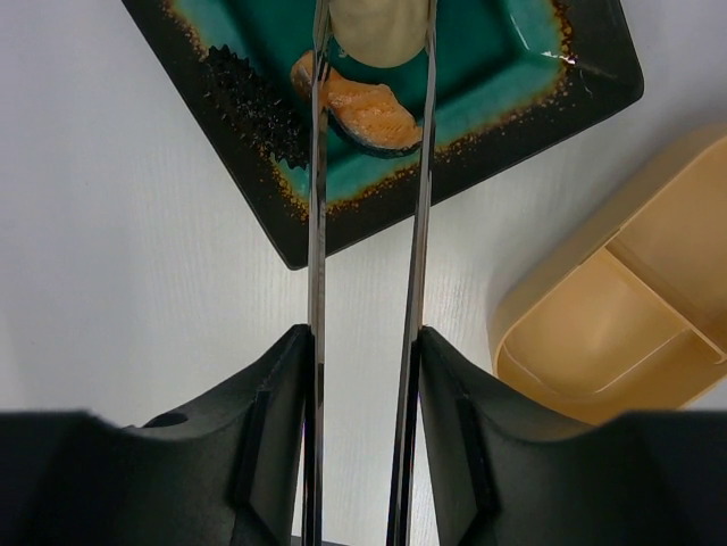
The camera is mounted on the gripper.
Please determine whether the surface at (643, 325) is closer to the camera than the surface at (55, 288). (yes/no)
yes
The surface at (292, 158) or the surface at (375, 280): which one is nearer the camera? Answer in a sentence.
The surface at (292, 158) and the surface at (375, 280) differ in depth, and the closer of them is the surface at (292, 158).
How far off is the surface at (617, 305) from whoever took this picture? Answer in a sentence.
From where the picture was taken, the surface at (617, 305) is about 263 millimetres away.
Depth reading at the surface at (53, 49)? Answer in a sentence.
The estimated depth of the surface at (53, 49) from the camera is 260 millimetres.
